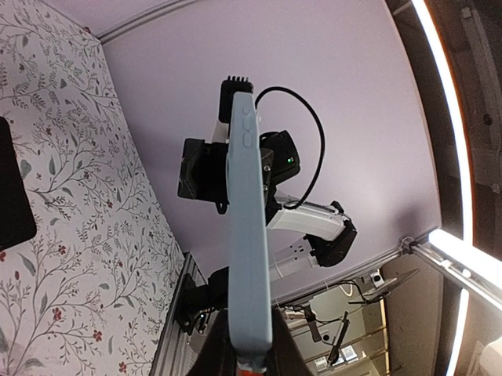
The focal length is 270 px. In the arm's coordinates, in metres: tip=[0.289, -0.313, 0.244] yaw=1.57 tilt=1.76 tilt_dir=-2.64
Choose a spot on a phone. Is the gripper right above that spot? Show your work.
Phone: pixel (18, 226)
Spot straight below the gripper: left of the picture
Gap right in the picture ≈ -0.107 m, after correcting for the viewing angle (in raw pixels, the point is right of the landing spot)
Gap up in the picture ≈ 0.114 m
Picture right, in the arm's axes = (cos(yaw), sin(yaw)) = (cos(1.57), sin(1.57)) = (0.001, 1.000)
Picture up, in the arm's axes = (-sin(yaw), cos(yaw)) = (-1.000, 0.001)
Move = gap right · picture right + gap up · picture up = -0.107 · (0.001, 1.000) + 0.114 · (-1.000, 0.001) = (-0.114, -0.107) m
Goal = tip + move = (0.289, -0.313) + (-0.114, -0.107) = (0.175, -0.420) m
Distance to move = √((-0.114)² + (-0.107)²) = 0.156 m
Lined up (within 0.02 m)? 0.156 ≥ 0.02, so no
